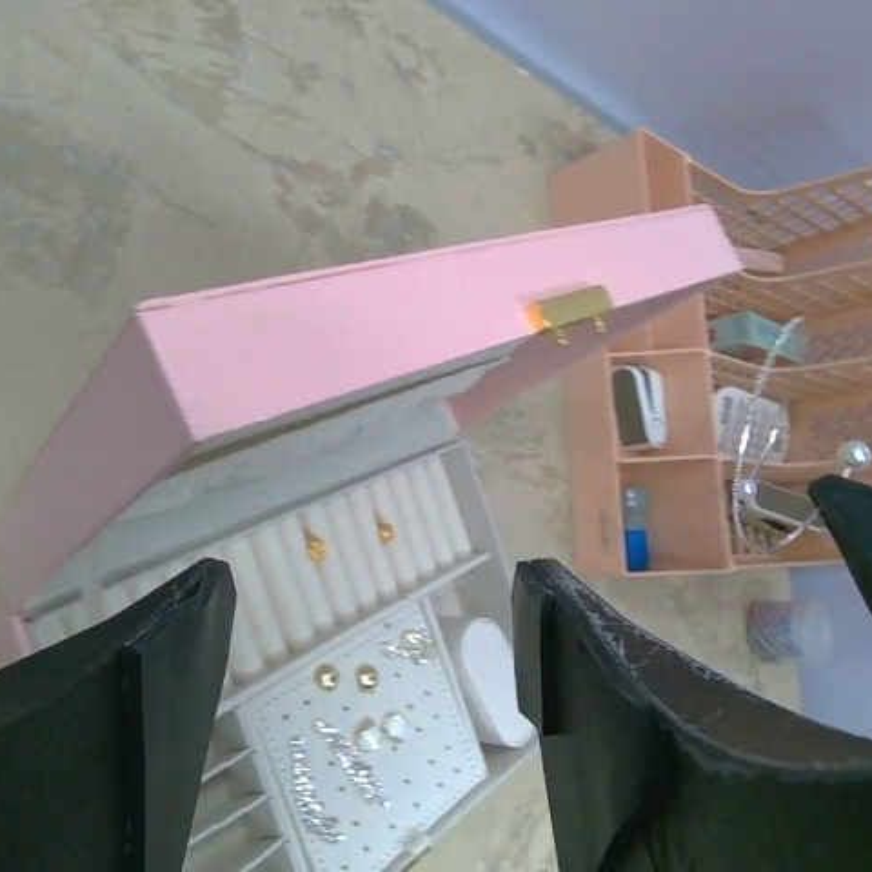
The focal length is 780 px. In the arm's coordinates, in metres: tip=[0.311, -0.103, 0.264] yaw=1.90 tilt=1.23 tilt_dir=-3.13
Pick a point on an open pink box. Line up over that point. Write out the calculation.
Open pink box: pixel (367, 346)
Spot straight below the gripper: (12, 621)
Gap right in the picture ~ -0.002 m
Gap up in the picture ~ 0.048 m
Picture right, in the arm's axes = (cos(yaw), sin(yaw)) = (cos(1.90), sin(1.90)) = (-0.323, 0.946)
Picture up, in the arm's axes = (-sin(yaw), cos(yaw)) = (-0.946, -0.323)
Move = gap right * picture right + gap up * picture up = -0.002 * (-0.323, 0.946) + 0.048 * (-0.946, -0.323) = (-0.045, -0.017) m
Goal = tip + move = (0.311, -0.103) + (-0.045, -0.017) = (0.266, -0.120) m
Length of the move = sqrt((-0.045)**2 + (-0.017)**2) = 0.048 m
Lined up to begin with (within 0.02 m)? 0.048 >= 0.02, so no
